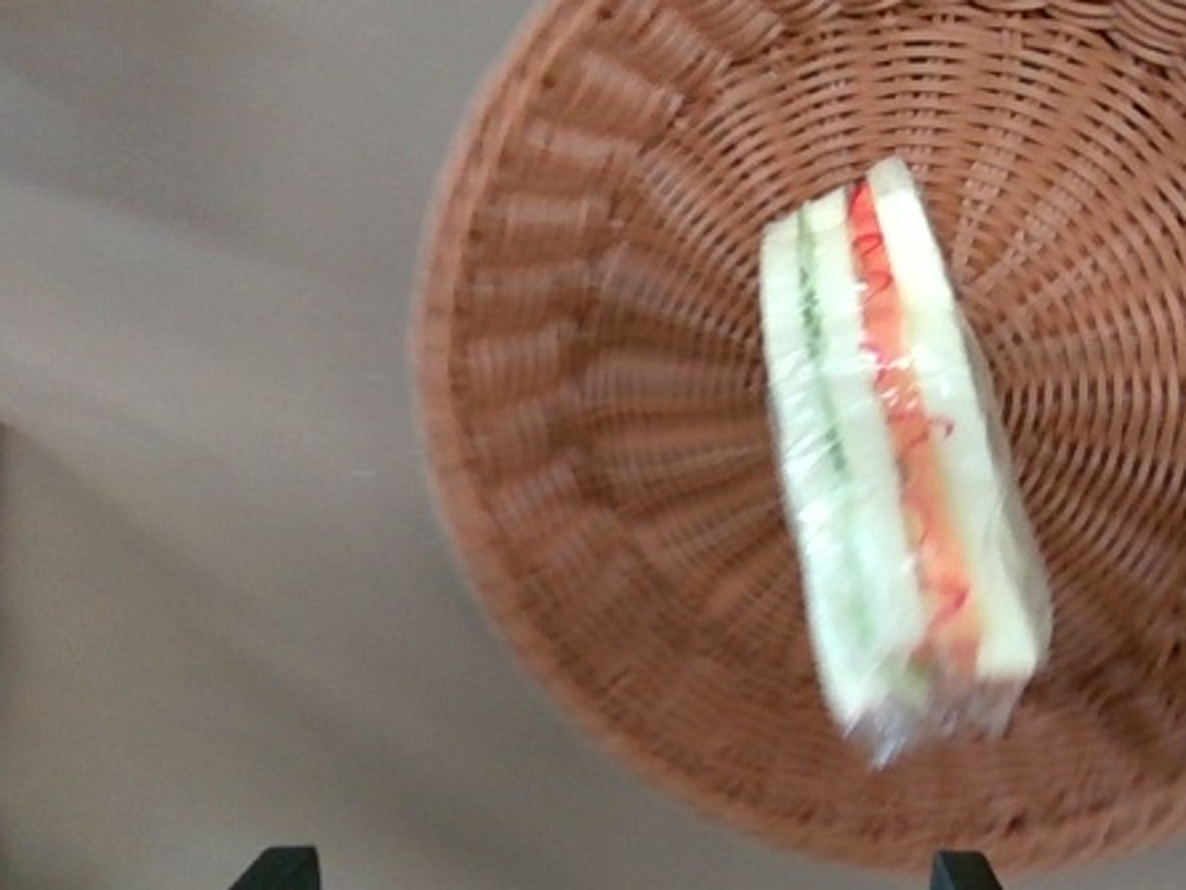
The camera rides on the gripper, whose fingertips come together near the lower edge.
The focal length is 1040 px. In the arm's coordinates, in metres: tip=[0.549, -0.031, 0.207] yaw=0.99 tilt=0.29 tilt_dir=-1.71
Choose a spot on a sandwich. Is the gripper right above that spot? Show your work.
Sandwich: pixel (899, 454)
Where the gripper would land: (829, 520)
Error right in the image ~ 0.030 m
Error up in the image ~ 0.045 m
Image right, in the arm's axes = (cos(yaw), sin(yaw)) = (cos(0.99), sin(0.99)) = (0.549, 0.836)
Image up, in the arm's axes = (-sin(yaw), cos(yaw)) = (-0.836, 0.549)
Move = error right * image right + error up * image up = 0.030 * (0.549, 0.836) + 0.045 * (-0.836, 0.549) = (-0.021, 0.050) m
New position = tip + move = (0.549, -0.031) + (-0.021, 0.050) = (0.528, 0.019) m
Distance to move = sqrt((-0.021)**2 + 0.050**2) = 0.054 m
Lined up (within 0.02 m)? 0.054 >= 0.02, so no
